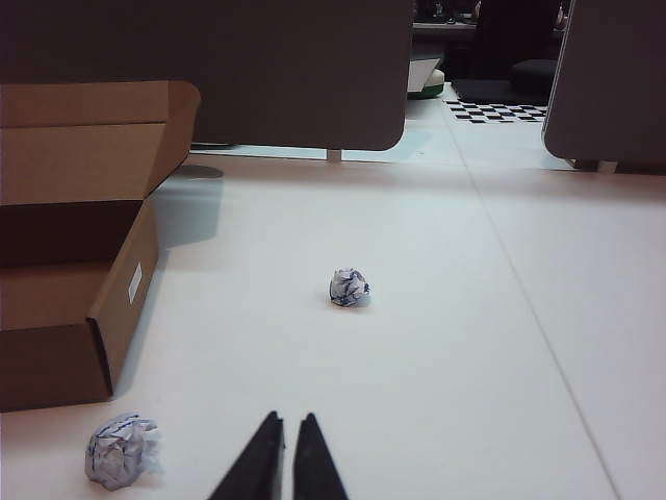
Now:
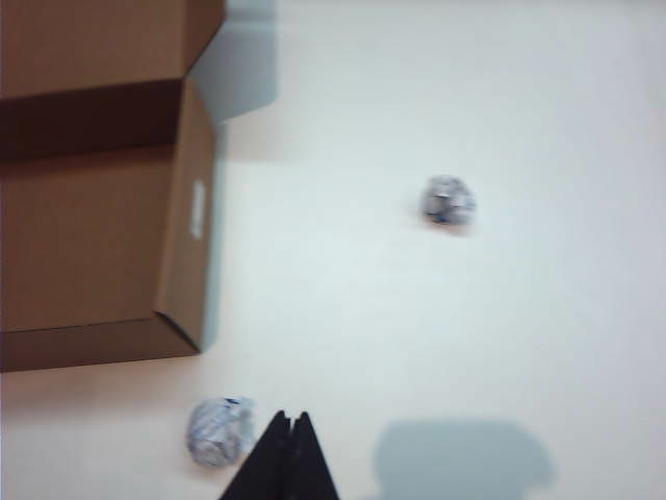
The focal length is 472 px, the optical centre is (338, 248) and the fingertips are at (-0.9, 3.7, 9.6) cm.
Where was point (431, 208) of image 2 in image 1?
[334, 292]
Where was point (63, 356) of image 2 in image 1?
out of view
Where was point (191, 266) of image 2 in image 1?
[122, 315]
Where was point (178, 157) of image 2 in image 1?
[126, 241]
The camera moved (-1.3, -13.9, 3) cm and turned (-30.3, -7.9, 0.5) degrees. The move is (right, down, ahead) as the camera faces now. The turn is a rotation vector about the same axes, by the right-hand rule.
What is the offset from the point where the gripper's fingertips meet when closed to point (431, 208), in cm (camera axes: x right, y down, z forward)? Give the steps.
Match in image 1: (334, 292)
Lens distortion: small
With the camera's turn undone = (334, 292) rotated by (30.3, 7.9, -0.5) degrees = (403, 27)
Shift in y = 27 - 208 = -181 px
Pixels from centre = 27 - 248 = -221 px
Depth = (focal length × move down - pixels from centre × move ahead) / shift = (472 × (-13.9) - (-221) × 3) / (-181) = (-6560.8 - (-663)) / (-181) = -5897.8 / (-181) = 32.6 cm
Right of the camera = (x - centre x) × depth / focal length = (431 - 338) × 32.6 / 472 = 6.4 cm
Down from the camera = (y - centre y) × depth / focal length = (208 - 248) × 32.6 / 472 = -2.8 cm
From the fingertips = (right, down, depth) - fingertips = (6.4, -2.8, 32.6) - (-0.9, 3.7, 9.6) = (7.3, -6.5, 23.0) cm
Between the fingers? no
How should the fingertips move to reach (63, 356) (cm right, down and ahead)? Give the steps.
Match in image 1: out of view, so can't triangulate
Depth by eye ≈ 27.9 cm
Right of the camera ≈ -16.1 cm
Down from the camera ≈ 6.3 cm
From the fingertips = (right, down, depth) - fingertips = (-16.1, 6.3, 27.9) - (-0.9, 3.7, 9.6) = (-15.2, 2.6, 18.3) cm
Between the fingers? no
